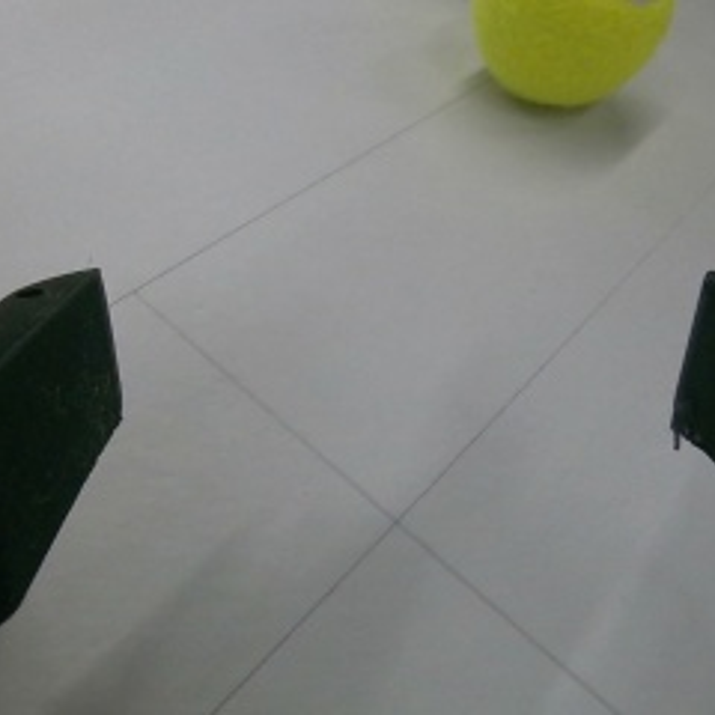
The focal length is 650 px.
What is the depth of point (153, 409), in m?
0.147
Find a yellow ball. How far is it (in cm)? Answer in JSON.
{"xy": [570, 46], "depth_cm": 20.4}
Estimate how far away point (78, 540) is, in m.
0.126
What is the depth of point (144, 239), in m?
0.182
